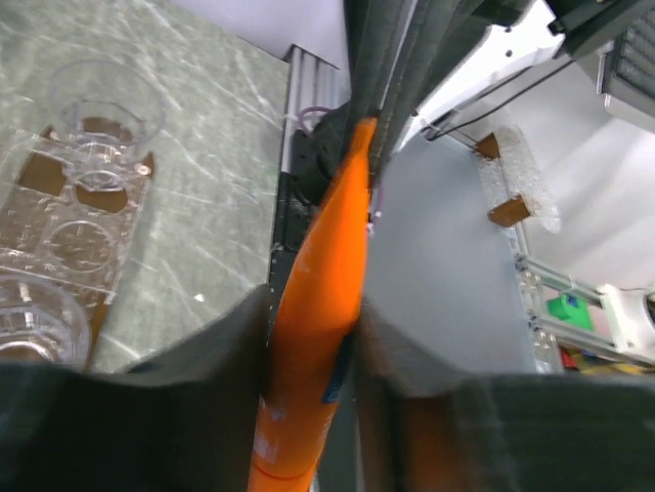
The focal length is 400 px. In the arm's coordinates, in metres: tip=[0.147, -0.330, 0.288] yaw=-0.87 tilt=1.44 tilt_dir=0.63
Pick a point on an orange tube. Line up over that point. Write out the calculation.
Orange tube: pixel (310, 347)
Where the gripper would land: (161, 404)
Gap right in the picture: about -0.011 m (measured in the arm's xy plane; from this camera angle, the point appears right of the landing spot)
Gap up in the picture: about -0.027 m (measured in the arm's xy plane; from this camera angle, the point appears above the landing spot)
Picture right, in the arm's axes = (cos(yaw), sin(yaw)) = (cos(-0.87), sin(-0.87)) = (0.645, -0.764)
Picture up, in the arm's axes = (-sin(yaw), cos(yaw)) = (0.764, 0.645)
Move = gap right * picture right + gap up * picture up = -0.011 * (0.645, -0.764) + (-0.027) * (0.764, 0.645) = (-0.028, -0.009) m
Target = tip + move = (0.147, -0.330) + (-0.028, -0.009) = (0.119, -0.339) m
Distance to move = sqrt((-0.028)^2 + (-0.009)^2) = 0.029 m
Lined up before the move (within 0.02 m)? 0.029 >= 0.02, so no
